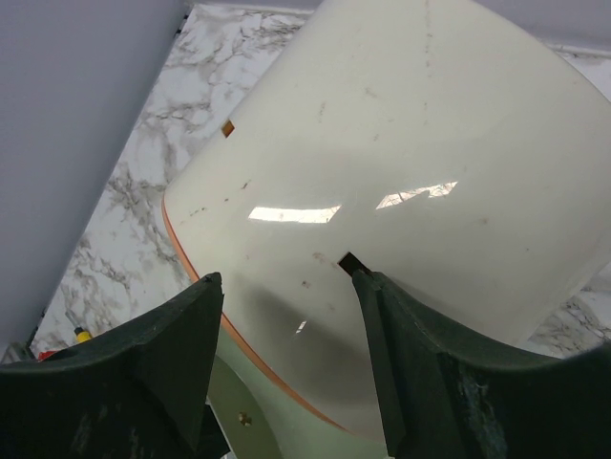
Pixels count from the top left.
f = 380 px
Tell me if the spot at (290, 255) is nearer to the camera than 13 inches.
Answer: yes
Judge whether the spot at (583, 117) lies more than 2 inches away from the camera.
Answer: yes
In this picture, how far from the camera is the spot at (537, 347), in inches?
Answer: approximately 12.4 inches
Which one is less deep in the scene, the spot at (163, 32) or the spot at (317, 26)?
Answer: the spot at (317, 26)
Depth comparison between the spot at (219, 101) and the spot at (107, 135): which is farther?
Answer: the spot at (107, 135)
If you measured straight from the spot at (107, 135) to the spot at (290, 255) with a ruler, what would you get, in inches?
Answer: approximately 27.0 inches
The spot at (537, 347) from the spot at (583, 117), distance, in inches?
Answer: approximately 9.7 inches
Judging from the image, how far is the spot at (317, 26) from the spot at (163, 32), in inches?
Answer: approximately 26.0 inches
